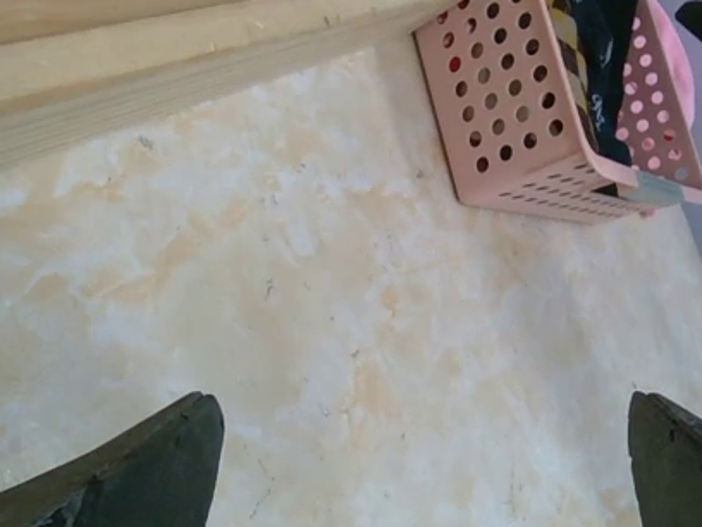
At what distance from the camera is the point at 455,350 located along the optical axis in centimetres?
36.9

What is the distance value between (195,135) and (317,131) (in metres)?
0.071

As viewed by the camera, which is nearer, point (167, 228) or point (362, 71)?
point (167, 228)

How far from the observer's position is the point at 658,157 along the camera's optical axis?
52.6cm

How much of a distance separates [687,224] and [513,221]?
0.367 metres

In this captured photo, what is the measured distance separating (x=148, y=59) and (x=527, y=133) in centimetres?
22.1

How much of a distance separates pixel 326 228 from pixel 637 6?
1.155 feet

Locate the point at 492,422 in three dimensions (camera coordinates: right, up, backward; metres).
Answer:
(0.073, -0.082, -0.373)

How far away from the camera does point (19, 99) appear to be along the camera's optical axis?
18.3 cm

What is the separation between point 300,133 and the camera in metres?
0.336

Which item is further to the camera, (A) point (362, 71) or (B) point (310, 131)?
(A) point (362, 71)

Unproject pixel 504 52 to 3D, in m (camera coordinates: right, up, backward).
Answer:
(0.081, 0.109, -0.389)

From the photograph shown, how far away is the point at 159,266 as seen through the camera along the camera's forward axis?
260 mm

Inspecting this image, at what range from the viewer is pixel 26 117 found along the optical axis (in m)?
0.192

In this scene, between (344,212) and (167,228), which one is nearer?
(167,228)

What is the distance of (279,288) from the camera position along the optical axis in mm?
297

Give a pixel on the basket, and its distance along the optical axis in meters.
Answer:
[523, 92], 0.381 meters

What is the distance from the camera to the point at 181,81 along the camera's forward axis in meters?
0.245
